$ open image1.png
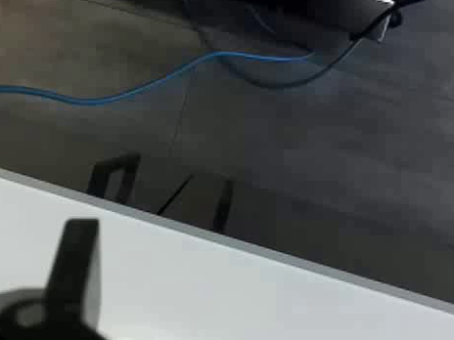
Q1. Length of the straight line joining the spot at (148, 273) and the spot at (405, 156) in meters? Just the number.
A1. 1.04

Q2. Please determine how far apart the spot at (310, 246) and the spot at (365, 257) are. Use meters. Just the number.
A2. 0.11

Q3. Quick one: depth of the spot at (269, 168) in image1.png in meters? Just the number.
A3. 1.44

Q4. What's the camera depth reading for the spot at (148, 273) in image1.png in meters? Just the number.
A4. 0.48

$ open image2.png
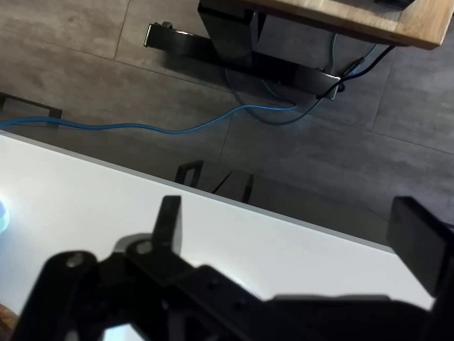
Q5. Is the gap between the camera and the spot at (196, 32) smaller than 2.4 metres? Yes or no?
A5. Yes

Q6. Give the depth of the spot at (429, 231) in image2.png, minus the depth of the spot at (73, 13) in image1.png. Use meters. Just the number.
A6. -1.27

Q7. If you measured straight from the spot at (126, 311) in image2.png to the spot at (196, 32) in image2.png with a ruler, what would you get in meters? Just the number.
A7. 1.39

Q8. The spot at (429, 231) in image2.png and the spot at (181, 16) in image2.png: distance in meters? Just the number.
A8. 1.41

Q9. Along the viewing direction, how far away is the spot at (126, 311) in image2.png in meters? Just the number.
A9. 0.11

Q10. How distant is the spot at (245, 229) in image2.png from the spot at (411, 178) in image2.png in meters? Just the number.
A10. 1.11

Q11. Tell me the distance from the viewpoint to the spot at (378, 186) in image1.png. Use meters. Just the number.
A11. 1.44

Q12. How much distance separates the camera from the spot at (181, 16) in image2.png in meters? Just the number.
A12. 1.40

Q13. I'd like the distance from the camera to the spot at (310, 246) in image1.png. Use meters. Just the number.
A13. 1.45

